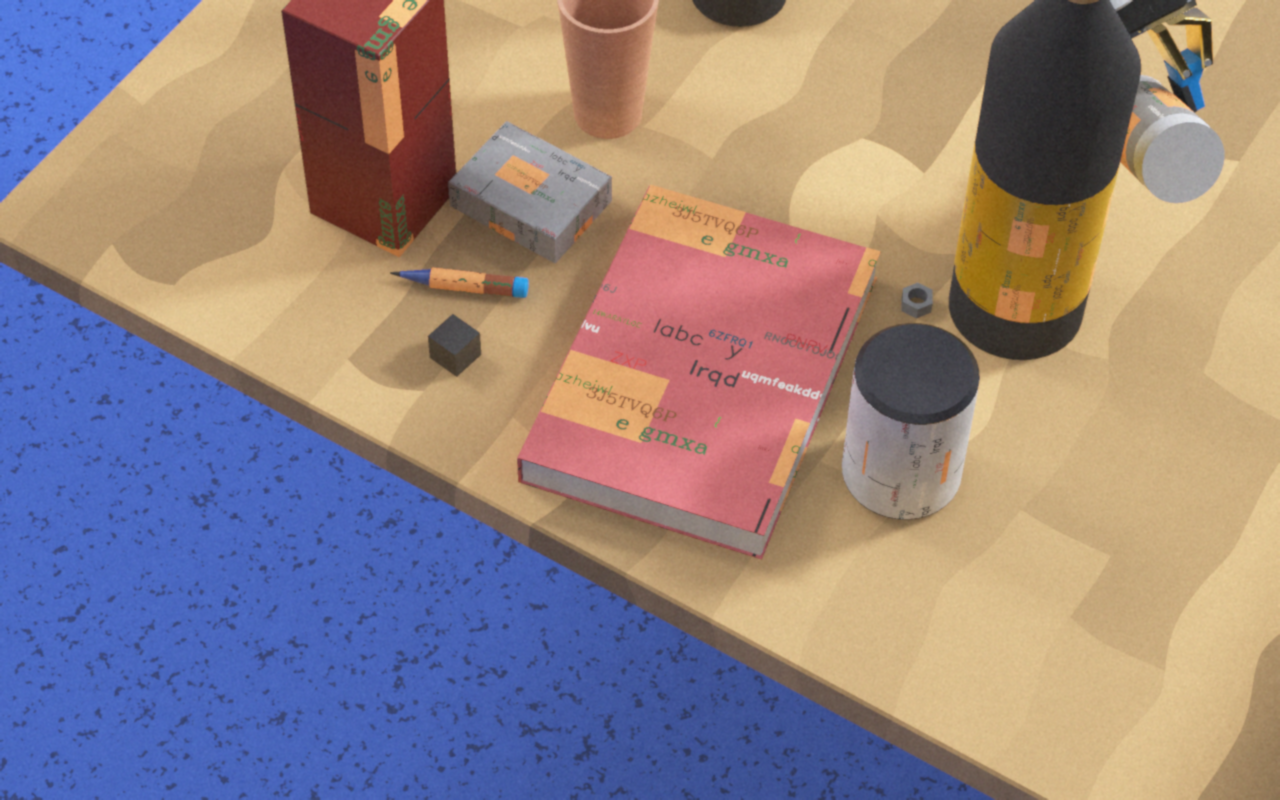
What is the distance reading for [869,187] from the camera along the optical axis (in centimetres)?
179.2

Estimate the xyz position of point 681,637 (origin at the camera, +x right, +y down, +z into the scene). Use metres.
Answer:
(0.037, 0.210, 2.350)

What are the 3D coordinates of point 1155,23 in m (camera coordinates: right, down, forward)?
(0.321, -0.235, 1.660)

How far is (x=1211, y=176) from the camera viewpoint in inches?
64.87

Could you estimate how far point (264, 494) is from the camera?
2.434 metres

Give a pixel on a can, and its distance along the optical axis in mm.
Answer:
[909, 420], 1549 mm

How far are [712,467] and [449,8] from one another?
44.8 centimetres

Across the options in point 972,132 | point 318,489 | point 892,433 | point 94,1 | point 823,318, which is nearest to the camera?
point 892,433

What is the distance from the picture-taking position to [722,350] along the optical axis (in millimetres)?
1676

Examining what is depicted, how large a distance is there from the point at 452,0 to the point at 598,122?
0.168 m

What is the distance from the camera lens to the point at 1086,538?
5.346ft

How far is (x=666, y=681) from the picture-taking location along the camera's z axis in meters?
2.324

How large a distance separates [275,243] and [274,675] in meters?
0.666

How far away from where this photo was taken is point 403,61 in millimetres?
1628

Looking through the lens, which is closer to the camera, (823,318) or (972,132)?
(823,318)

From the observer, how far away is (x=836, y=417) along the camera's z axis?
1681mm

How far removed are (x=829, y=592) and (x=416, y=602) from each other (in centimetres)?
82.7

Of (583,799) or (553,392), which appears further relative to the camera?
(583,799)
